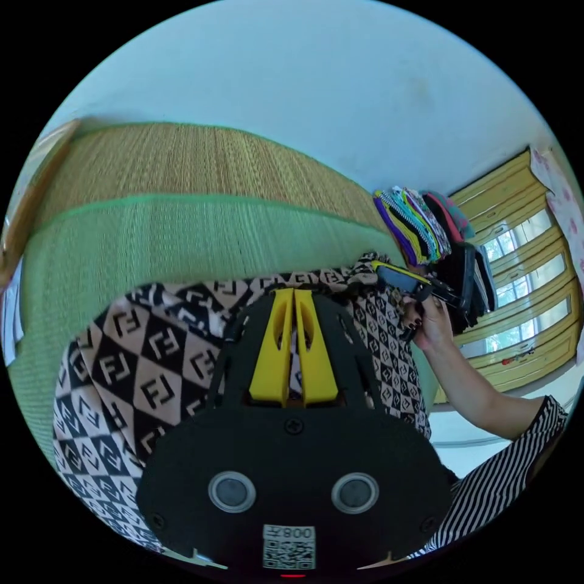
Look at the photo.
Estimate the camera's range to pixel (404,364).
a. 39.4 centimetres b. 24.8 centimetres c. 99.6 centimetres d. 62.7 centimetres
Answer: a
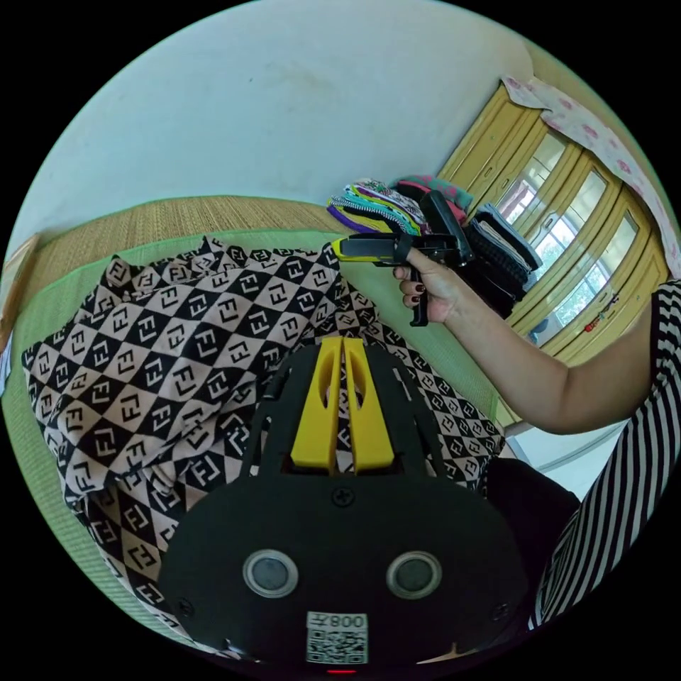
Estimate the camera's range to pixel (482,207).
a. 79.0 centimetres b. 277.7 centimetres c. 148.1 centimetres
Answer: a
